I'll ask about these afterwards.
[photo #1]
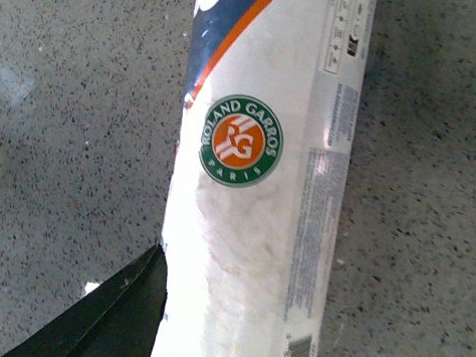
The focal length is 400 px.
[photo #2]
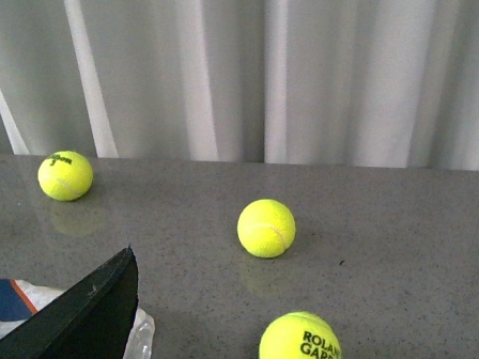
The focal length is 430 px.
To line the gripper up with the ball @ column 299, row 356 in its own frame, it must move 9 in down.
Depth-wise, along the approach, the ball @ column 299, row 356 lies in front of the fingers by 5 in.
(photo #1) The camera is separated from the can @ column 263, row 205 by 5 in.
